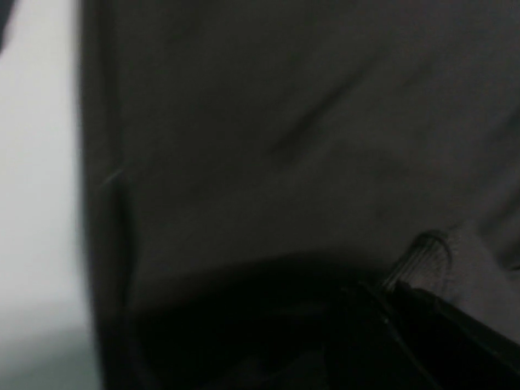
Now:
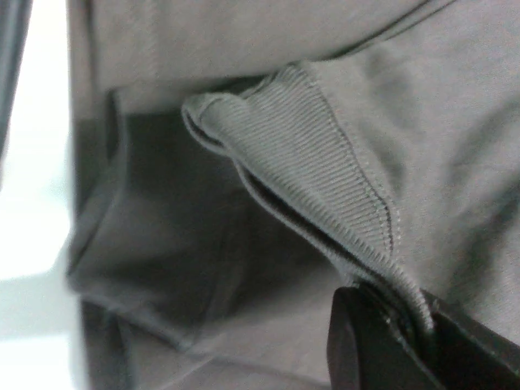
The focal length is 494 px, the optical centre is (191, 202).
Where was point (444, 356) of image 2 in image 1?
on the gripper
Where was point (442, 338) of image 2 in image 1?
on the gripper
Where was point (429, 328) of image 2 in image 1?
on the gripper
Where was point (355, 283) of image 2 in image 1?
on the gripper
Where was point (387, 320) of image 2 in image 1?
on the gripper
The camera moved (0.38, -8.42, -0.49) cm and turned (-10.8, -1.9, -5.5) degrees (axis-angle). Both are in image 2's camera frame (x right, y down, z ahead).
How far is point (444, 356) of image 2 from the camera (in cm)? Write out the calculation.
In image 1: it moves with the camera, so can't triangulate
Estimated depth ≈ 9.0 cm
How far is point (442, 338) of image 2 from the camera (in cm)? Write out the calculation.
In image 1: it moves with the camera, so can't triangulate
Estimated depth ≈ 9.4 cm
